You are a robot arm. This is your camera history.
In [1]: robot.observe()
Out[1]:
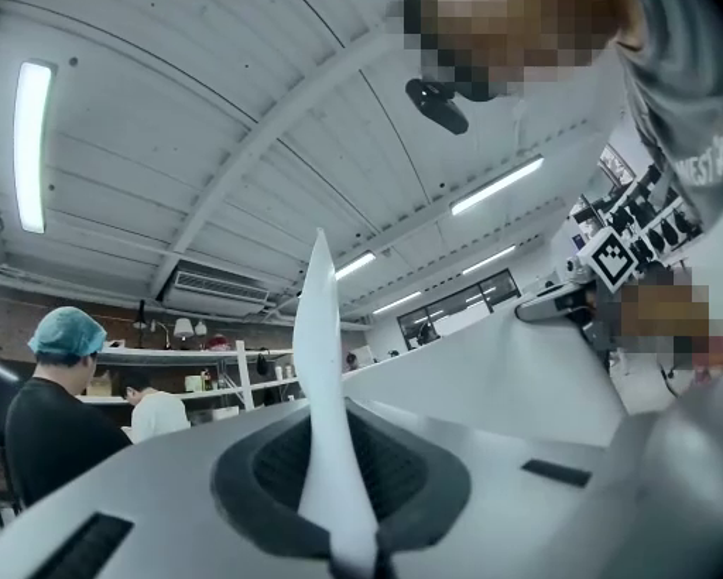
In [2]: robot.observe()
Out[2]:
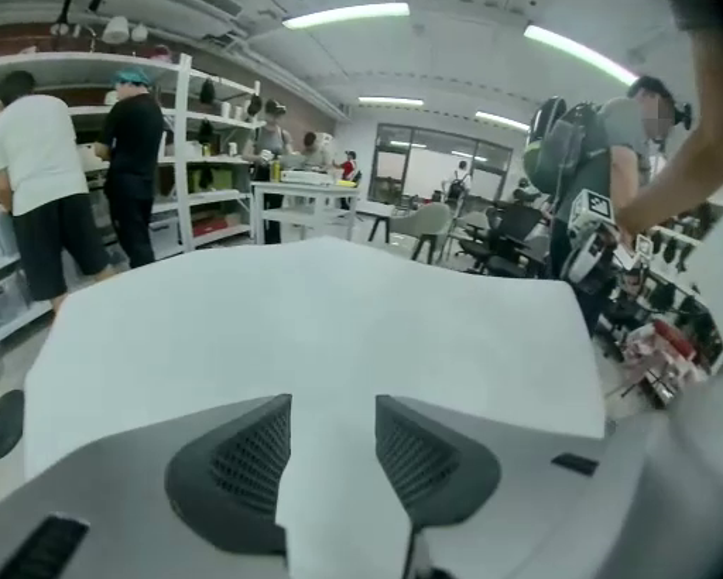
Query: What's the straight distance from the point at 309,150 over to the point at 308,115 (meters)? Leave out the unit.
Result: 1.98
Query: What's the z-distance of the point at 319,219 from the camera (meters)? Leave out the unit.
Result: 1.31
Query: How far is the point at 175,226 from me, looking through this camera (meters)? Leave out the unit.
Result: 1.48
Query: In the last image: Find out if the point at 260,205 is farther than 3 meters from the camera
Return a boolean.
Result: False
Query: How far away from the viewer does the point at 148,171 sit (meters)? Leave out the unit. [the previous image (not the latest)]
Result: 0.97
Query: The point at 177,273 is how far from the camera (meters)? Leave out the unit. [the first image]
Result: 1.75
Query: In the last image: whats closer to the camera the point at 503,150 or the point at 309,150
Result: point at 309,150
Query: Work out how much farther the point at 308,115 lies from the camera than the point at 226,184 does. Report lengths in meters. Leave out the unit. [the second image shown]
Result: 1.67
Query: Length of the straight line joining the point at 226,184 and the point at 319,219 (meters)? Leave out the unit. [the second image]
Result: 1.81
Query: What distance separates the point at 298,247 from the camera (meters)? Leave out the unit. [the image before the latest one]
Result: 2.51
